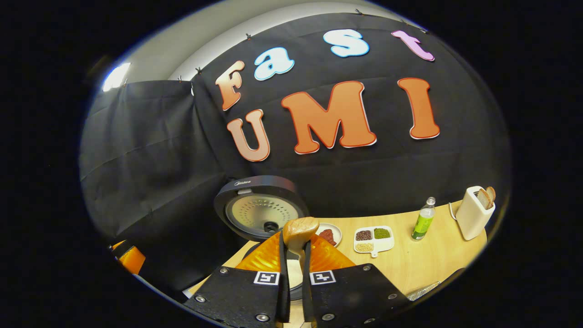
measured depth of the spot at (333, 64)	0.492 metres
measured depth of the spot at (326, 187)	0.717 metres
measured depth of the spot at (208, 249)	0.726 metres
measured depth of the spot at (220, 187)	0.977 metres
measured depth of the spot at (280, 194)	0.271 metres
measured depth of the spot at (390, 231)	0.443 metres
